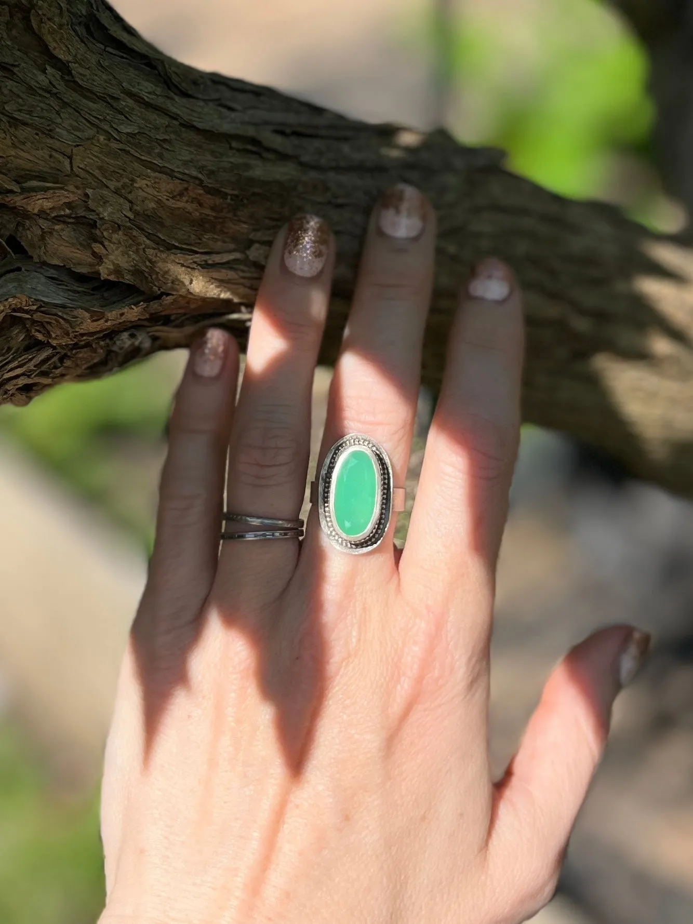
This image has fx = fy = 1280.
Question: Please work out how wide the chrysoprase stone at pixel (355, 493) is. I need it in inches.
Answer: 0.4 inches

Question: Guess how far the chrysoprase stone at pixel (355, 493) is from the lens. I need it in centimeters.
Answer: 26.7 centimeters

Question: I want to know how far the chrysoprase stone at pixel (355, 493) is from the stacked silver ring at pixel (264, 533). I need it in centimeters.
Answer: 2.2 centimeters

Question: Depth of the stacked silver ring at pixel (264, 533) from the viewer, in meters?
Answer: 0.273 meters

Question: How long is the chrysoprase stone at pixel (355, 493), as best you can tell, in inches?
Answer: 0.7 inches

